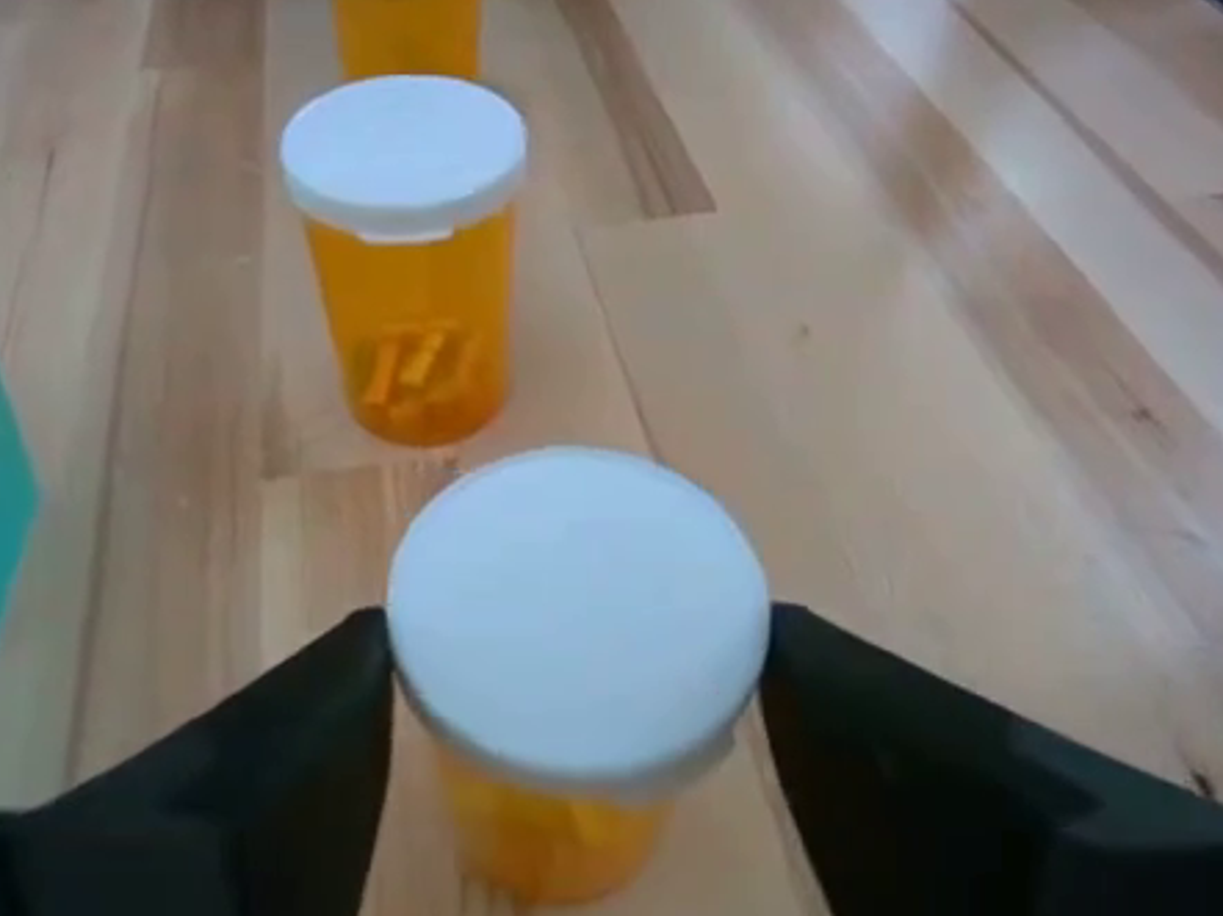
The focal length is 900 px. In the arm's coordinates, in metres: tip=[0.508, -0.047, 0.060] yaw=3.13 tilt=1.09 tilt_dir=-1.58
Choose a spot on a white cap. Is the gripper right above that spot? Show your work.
White cap: at (574, 582)
Where the gripper would land: (588, 652)
Gap right in the image ≈ -0.002 m
Gap up in the image ≈ 0.004 m
Image right, in the arm's axes = (cos(yaw), sin(yaw)) = (cos(3.13), sin(3.13)) = (-1.000, 0.012)
Image up, in the arm's axes = (-sin(yaw), cos(yaw)) = (-0.012, -1.000)
Move = gap right * image right + gap up * image up = -0.002 * (-1.000, 0.012) + 0.004 * (-0.012, -1.000) = (0.002, -0.004) m
New position = tip + move = (0.508, -0.047) + (0.002, -0.004) = (0.510, -0.051) m
Distance to move = sqrt(0.002^2 + (-0.004)^2) = 0.004 m
Lined up (within 0.02 m)? 0.004 < 0.02, so yes
